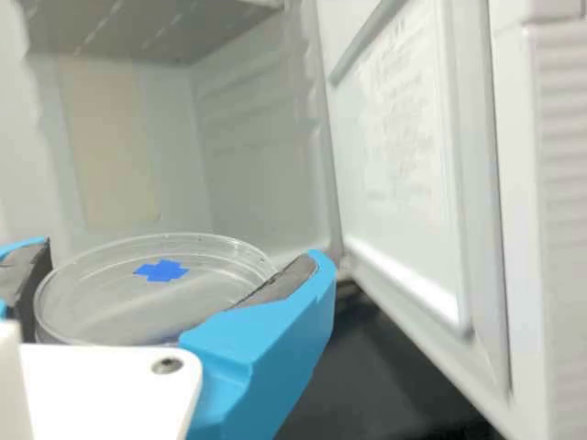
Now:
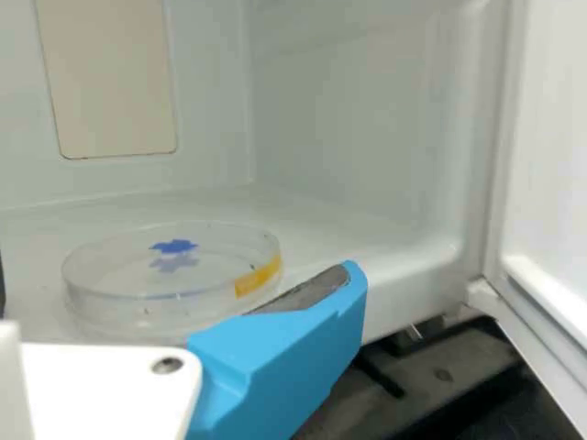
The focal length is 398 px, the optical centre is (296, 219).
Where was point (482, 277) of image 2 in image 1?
[344, 254]
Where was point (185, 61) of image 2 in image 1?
[161, 159]
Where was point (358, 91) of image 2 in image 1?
[271, 169]
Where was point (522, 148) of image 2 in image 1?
[342, 190]
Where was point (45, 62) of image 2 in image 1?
[76, 169]
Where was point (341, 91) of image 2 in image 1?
[262, 170]
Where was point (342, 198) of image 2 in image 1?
[271, 230]
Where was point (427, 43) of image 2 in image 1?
[300, 146]
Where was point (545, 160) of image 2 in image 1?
[347, 194]
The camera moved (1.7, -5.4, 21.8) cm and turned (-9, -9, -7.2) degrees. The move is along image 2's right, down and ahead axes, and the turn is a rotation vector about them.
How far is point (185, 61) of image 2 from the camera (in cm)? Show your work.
Match in image 1: (161, 159)
Lens distortion: small
Without the rotation = (161, 159) rotated by (9, 9, 7.2) degrees = (236, 84)
Parallax in x = 236 - 185 = 51 px
Pixels from centre = 236 - 296 = -60 px
Depth = (focal length · move right - pixels from centre · move ahead) / parallax = (398 · 1.7 - (-60) · 21.8) / 51 = (676.6 - (-1308)) / 51 = 1984.6 / 51 = 38.9 cm
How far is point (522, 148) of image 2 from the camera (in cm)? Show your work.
Match in image 1: (342, 190)
Lens distortion: small
Without the rotation = (342, 190) rotated by (9, 9, 7.2) degrees = (417, 134)
Parallax in x = 417 - 522 = -105 px
Pixels from centre = 417 - 296 = 121 px
Depth = (focal length · move right - pixels from centre · move ahead) / parallax = (398 · 1.7 - 121 · 21.8) / (-105) = (676.6 - 2637.8) / (-105) = -1961.2 / (-105) = 18.7 cm
